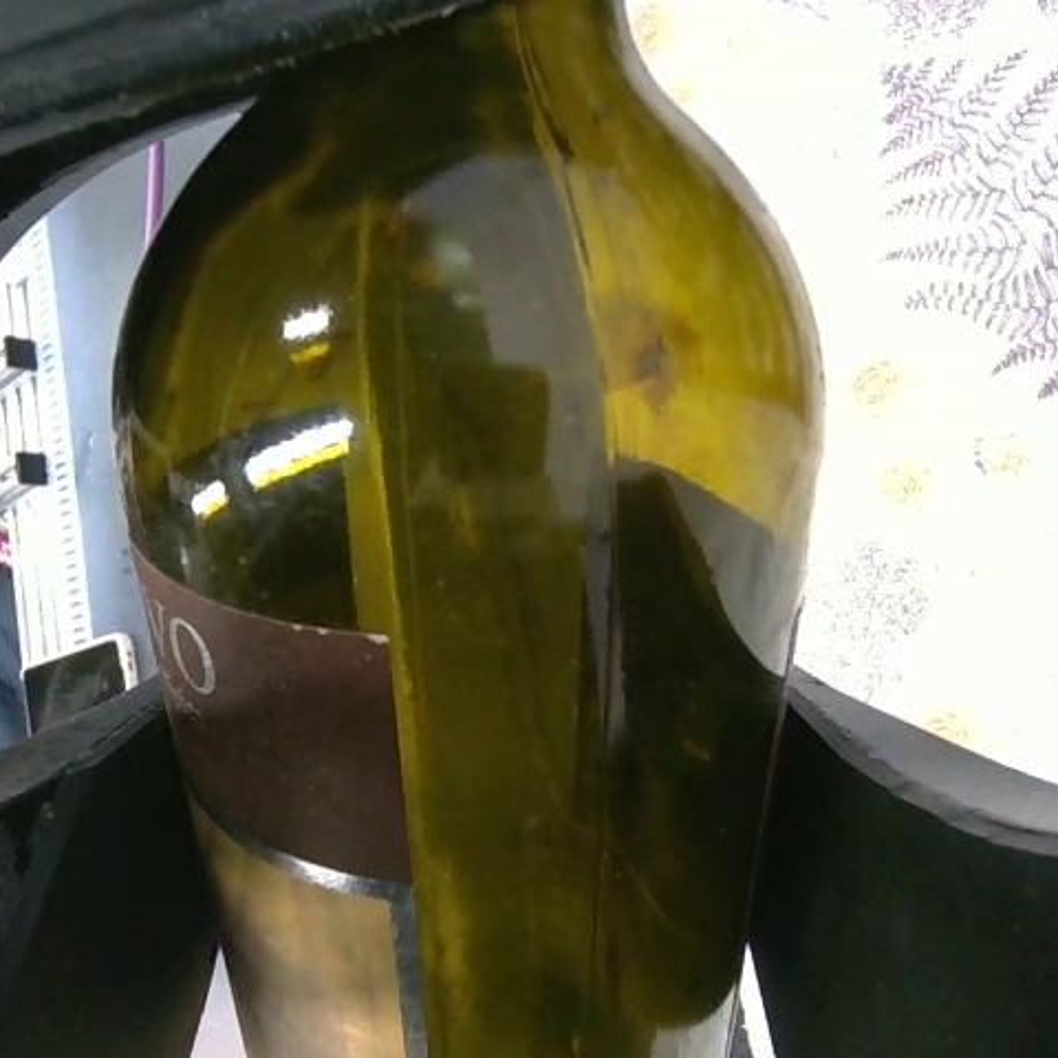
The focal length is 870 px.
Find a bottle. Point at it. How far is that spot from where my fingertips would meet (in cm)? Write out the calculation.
Where the fingertips would meet: pixel (478, 651), depth ≈ 14.9 cm
Bottle: pixel (468, 397), depth ≈ 6.7 cm
Forward = object depth − fingertip depth = 6.7 − 14.9 = -8.2 cm
Right of the fingertips ≈ 0.0 cm
Down from the fingertips ≈ -3.0 cm
Distance = √(forward² + right² + down²) = √((-8.2)² + 0.0² + (-3.0)²) = 8.7 cm
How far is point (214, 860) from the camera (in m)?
0.074
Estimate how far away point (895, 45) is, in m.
0.358
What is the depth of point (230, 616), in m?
0.076
